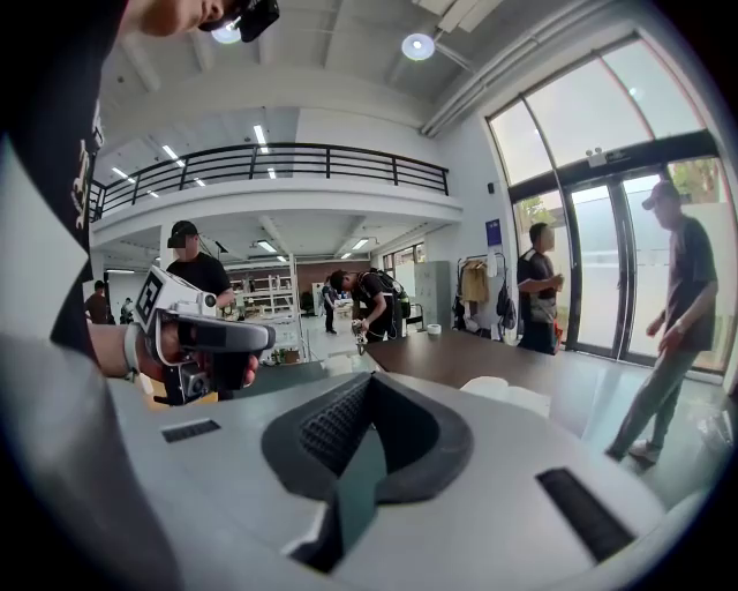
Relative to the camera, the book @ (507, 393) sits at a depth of 481 millimeters.
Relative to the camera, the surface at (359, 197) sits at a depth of 2630 millimeters.
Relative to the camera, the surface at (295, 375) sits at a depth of 2139 millimeters.
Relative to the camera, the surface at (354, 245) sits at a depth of 5010 millimeters.
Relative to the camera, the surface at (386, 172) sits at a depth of 2987 millimeters.
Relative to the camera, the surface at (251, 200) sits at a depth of 2056 millimeters.
